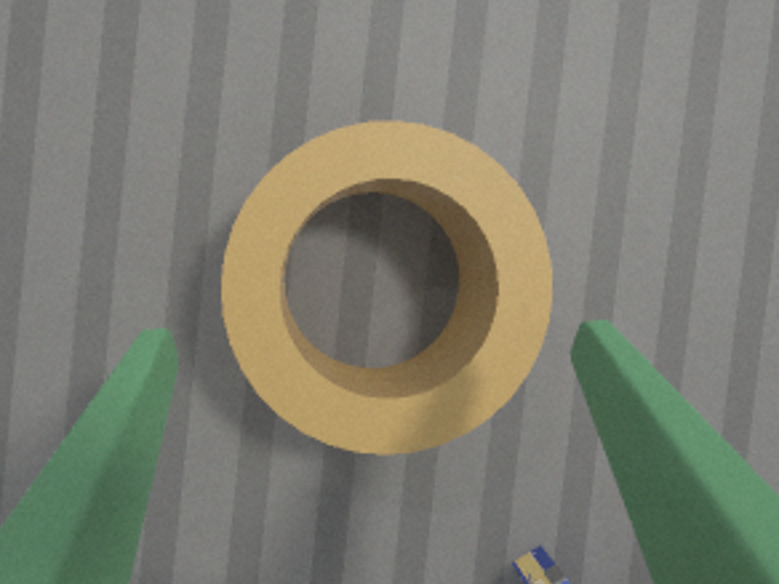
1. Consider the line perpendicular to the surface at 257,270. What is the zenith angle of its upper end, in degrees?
0 deg.
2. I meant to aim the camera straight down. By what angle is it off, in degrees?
10 deg.
